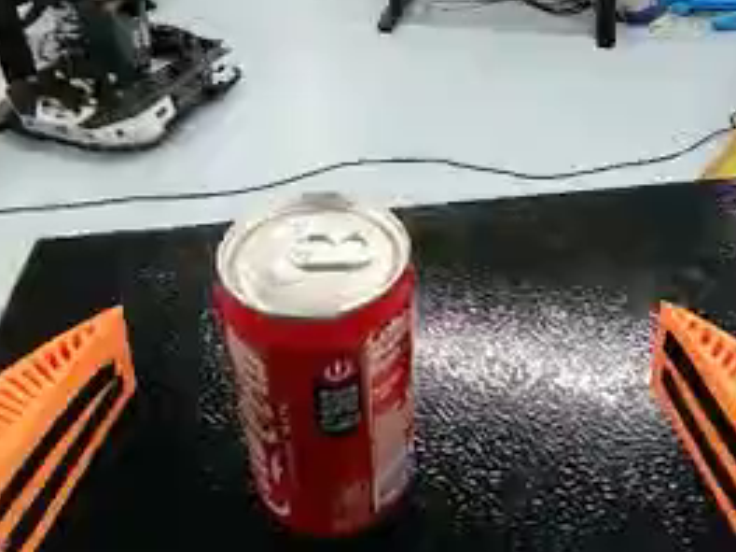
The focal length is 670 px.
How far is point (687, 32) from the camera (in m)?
2.688
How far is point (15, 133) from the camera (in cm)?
205.4
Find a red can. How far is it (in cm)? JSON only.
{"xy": [312, 276], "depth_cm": 18.3}
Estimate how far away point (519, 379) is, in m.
0.279
